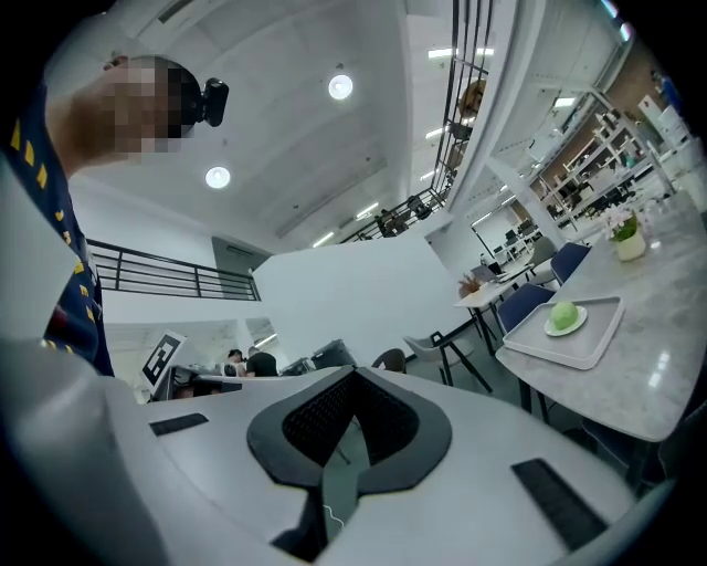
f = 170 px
which is deeper point column 377, row 356 or point column 222, row 201
point column 222, row 201
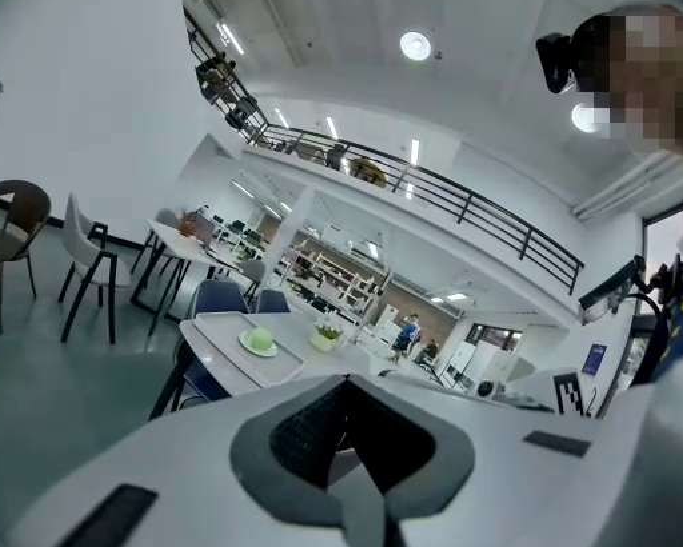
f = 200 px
which is deeper point column 179, row 307 or the vegetable near column 262, row 338
point column 179, row 307
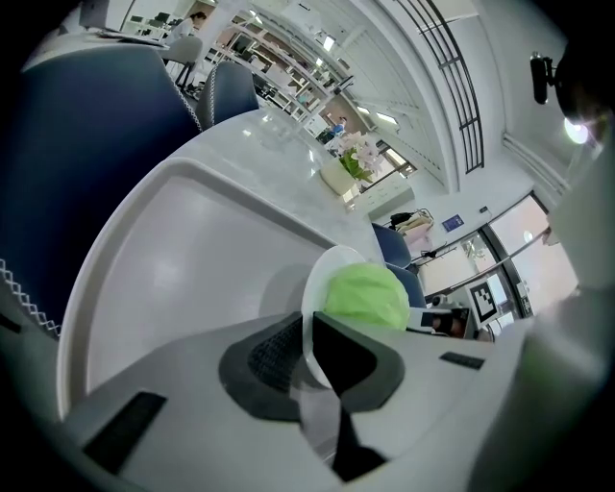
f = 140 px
which is deeper the tray near column 173, row 259 or point column 419, row 155
point column 419, row 155
